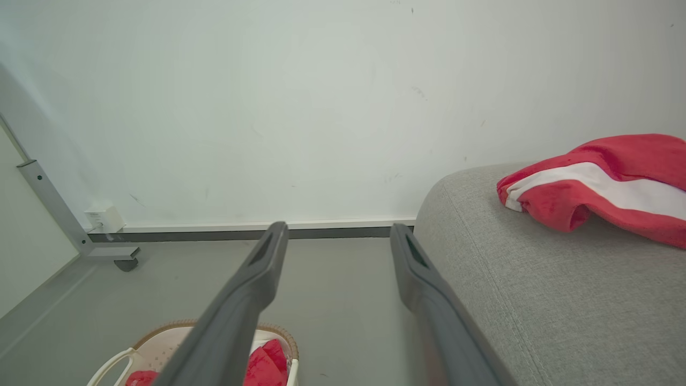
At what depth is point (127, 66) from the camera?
63.3 centimetres

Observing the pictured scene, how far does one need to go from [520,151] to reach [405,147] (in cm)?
29.6

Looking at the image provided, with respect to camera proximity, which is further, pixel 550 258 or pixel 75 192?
pixel 75 192

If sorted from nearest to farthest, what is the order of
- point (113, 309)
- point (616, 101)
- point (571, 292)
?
point (571, 292) → point (616, 101) → point (113, 309)

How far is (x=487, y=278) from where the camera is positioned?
0.901 ft

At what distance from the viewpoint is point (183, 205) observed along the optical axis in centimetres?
85.6

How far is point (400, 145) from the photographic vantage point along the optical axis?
0.688 metres

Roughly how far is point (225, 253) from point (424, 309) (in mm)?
895

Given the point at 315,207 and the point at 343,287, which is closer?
the point at 343,287

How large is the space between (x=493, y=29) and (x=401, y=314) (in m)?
0.653

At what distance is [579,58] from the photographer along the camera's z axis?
21.23 inches

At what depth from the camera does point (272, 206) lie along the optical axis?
82.8 cm

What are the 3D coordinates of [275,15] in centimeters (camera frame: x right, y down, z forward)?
(-14.5, -42.6, 55.5)

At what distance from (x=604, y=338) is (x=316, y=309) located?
1.800 ft

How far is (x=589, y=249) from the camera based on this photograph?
0.245m

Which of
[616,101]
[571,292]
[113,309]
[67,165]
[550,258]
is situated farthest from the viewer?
[67,165]

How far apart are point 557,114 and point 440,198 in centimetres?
45.0

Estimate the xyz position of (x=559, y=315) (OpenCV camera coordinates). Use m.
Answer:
(0.182, 0.086, 0.211)

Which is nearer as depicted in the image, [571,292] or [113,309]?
[571,292]

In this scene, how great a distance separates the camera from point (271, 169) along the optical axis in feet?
2.493

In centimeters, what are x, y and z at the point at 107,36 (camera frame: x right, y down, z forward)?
(-56.8, -42.7, 59.7)

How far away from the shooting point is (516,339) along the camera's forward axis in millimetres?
219

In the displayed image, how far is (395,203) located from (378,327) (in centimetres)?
35.7
